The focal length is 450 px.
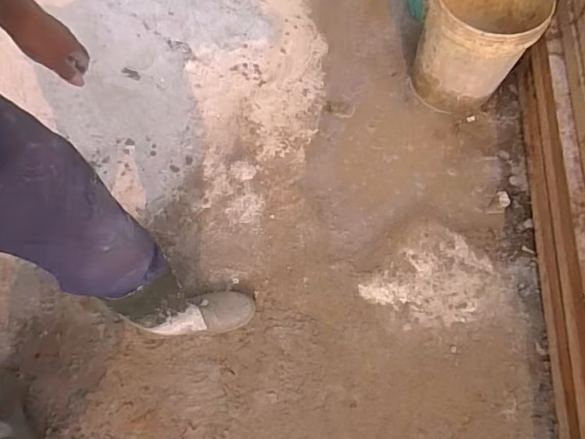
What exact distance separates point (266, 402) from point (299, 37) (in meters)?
1.19

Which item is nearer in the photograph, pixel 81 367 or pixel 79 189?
pixel 79 189

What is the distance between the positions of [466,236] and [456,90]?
1.525 feet

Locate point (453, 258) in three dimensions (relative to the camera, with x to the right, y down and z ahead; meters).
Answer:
(0.448, 0.106, 1.257)

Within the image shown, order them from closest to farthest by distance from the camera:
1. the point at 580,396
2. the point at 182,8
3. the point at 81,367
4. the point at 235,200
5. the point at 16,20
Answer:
the point at 16,20, the point at 580,396, the point at 81,367, the point at 235,200, the point at 182,8

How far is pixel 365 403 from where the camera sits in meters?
1.11

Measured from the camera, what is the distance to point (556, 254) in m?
1.19

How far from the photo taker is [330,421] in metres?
1.09

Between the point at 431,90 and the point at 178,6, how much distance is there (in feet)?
2.90

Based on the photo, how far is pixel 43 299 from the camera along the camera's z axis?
1.22 metres

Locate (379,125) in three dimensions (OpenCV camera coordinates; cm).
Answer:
(28.3, -30.7, 146.7)

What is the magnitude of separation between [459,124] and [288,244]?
0.72 m

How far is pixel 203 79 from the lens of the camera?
4.851 feet

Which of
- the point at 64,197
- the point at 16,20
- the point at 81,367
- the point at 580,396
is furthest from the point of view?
the point at 81,367

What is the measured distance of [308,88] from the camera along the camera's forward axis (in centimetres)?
151.2

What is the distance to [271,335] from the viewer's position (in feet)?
3.86

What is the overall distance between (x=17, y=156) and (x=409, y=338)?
0.96 m

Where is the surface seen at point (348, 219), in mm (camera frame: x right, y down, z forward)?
(163, -1, 1319)

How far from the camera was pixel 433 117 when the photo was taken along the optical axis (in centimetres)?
150.7

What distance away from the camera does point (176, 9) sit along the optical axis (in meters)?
1.49

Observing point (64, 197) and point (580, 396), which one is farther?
point (580, 396)

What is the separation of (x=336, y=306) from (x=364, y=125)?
1.989ft

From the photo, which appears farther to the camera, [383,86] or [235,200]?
[383,86]
